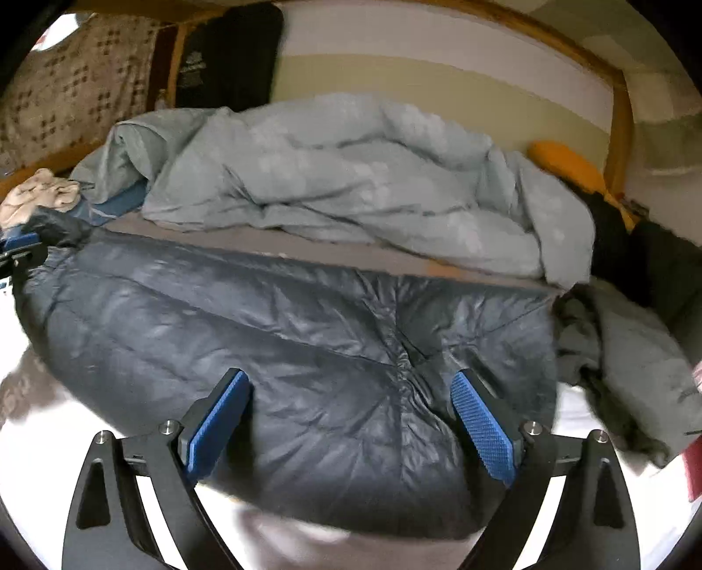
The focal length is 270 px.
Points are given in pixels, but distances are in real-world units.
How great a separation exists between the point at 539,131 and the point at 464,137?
57.9 cm

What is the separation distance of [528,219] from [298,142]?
1.769 feet

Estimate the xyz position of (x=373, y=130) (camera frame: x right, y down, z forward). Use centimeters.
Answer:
(5.4, -37.1, 53.3)

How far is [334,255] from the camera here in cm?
46.1

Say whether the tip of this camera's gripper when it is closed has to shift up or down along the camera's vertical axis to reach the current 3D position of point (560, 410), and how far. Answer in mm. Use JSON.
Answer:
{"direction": "down", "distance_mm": 84}

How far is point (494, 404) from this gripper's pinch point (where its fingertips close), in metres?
0.070

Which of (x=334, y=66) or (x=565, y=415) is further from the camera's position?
(x=334, y=66)

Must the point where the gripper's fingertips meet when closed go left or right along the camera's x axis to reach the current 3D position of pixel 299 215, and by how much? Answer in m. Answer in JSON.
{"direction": "left", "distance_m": 0.099}

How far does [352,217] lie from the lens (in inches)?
18.75

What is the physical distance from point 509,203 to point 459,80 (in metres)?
0.599

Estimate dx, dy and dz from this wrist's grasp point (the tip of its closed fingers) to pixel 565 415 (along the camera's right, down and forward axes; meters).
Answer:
(0.221, 0.088, 0.062)

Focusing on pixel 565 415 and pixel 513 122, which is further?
pixel 513 122

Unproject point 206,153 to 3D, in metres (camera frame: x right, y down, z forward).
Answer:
(-0.371, -0.365, 0.559)

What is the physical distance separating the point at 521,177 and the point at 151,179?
997mm

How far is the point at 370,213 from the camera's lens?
18.07 inches

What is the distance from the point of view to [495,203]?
1.855 feet

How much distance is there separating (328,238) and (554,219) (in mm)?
507

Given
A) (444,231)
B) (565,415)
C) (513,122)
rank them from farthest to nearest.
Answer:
(513,122), (444,231), (565,415)

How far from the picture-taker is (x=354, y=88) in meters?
0.800

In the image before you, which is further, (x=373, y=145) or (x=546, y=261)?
(x=373, y=145)

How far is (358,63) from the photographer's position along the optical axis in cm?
73.8

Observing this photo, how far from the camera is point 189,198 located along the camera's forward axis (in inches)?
18.96

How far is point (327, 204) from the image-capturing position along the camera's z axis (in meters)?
0.483

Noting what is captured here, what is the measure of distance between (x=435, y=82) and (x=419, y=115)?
1.525ft

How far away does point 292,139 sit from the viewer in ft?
1.729

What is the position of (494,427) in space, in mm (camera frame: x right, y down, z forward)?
(48, 44, 72)

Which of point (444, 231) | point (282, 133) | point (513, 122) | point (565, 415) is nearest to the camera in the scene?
point (565, 415)
